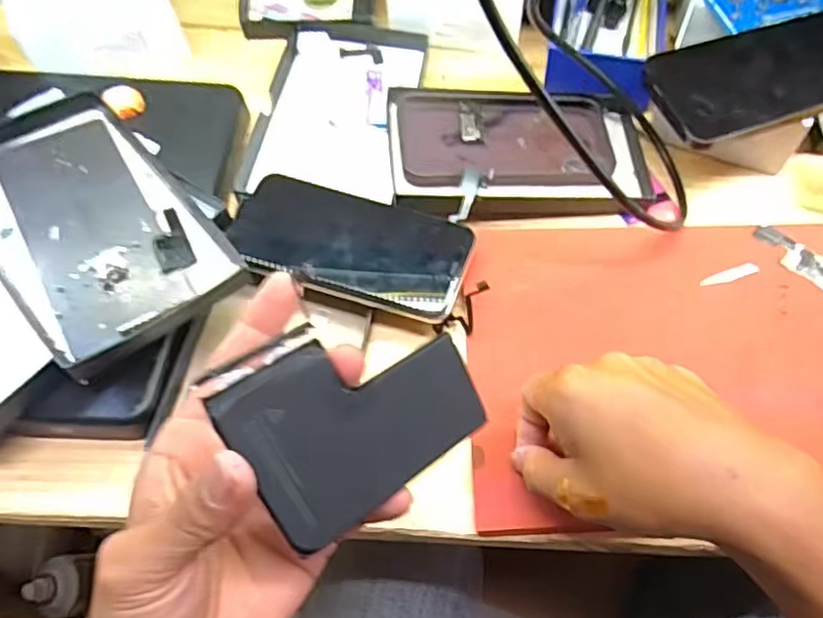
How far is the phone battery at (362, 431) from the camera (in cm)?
22.0
